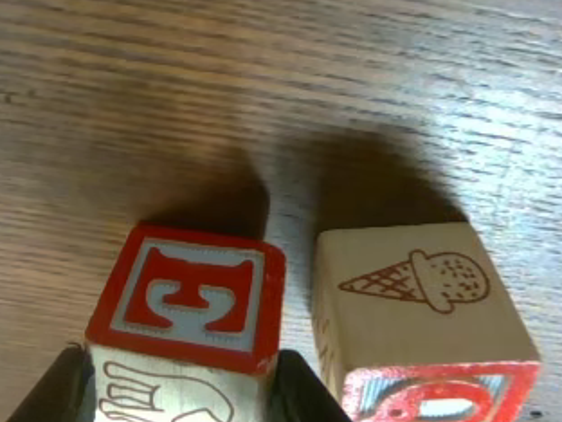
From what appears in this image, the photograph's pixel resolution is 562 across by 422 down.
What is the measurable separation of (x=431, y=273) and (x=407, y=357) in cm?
1.8

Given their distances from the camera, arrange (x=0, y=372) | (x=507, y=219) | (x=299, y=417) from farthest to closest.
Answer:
(x=0, y=372), (x=507, y=219), (x=299, y=417)

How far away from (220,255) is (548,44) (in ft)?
0.201

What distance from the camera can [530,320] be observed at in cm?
14.4

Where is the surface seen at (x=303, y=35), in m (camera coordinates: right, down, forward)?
(0.003, -0.027, 0.089)

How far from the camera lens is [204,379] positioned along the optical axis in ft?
0.285

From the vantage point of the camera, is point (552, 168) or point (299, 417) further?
point (552, 168)

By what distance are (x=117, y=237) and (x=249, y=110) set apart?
39mm

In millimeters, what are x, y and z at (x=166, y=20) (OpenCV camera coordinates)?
(-17, -28, 84)

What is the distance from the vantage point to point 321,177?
10.9 centimetres

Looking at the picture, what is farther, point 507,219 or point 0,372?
point 0,372

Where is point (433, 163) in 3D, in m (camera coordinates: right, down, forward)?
(0.026, -0.009, 0.109)

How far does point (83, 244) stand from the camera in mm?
114

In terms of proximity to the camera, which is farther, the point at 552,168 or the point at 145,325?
the point at 552,168

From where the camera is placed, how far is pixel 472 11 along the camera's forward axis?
0.294ft

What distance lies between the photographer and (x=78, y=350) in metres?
0.088

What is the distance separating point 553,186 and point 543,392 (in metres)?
0.073

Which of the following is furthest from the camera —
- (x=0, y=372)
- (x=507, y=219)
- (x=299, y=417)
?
(x=0, y=372)

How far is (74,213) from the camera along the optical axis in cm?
10.8

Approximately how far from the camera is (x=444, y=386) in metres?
0.100

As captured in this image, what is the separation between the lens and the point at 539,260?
0.130 metres

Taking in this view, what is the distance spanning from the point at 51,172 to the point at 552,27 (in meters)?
0.084

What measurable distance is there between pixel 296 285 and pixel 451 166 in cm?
4.0
